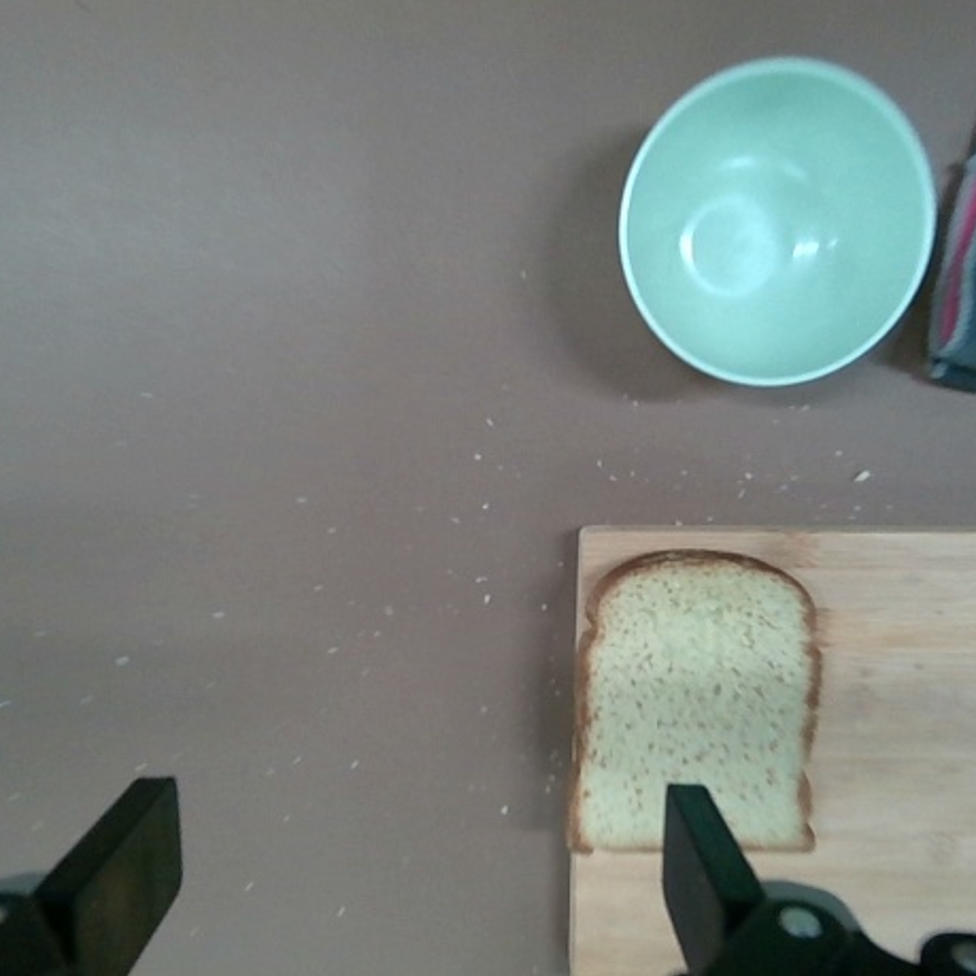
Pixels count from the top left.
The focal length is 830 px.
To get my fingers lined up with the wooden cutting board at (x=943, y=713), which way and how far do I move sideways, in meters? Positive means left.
-0.228
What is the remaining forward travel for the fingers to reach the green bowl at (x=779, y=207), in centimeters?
20.2
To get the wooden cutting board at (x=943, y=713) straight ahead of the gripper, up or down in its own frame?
down
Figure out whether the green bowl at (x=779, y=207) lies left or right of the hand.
right
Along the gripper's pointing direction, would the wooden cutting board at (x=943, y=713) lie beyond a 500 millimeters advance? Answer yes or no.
no
